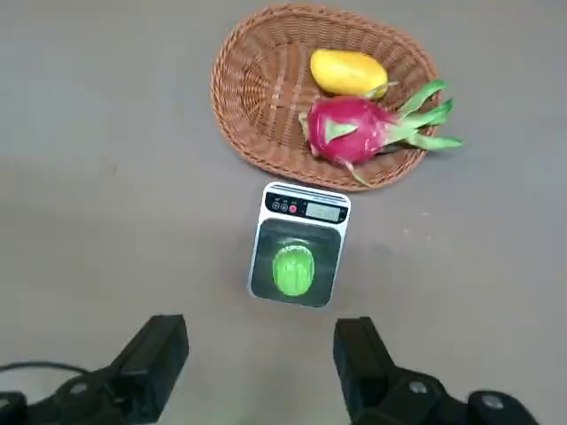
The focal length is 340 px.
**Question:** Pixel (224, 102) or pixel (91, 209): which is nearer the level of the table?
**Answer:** pixel (91, 209)

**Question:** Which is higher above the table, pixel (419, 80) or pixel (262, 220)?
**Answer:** pixel (419, 80)

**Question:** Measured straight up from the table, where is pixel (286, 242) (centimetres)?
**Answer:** 2.5

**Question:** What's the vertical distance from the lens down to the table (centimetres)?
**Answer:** 59.2

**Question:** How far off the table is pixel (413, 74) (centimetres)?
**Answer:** 4.0

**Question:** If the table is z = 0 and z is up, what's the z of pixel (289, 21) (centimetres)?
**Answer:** 5.5

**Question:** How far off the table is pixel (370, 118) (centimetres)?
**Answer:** 11.8

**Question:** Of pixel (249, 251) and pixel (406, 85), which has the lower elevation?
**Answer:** pixel (249, 251)

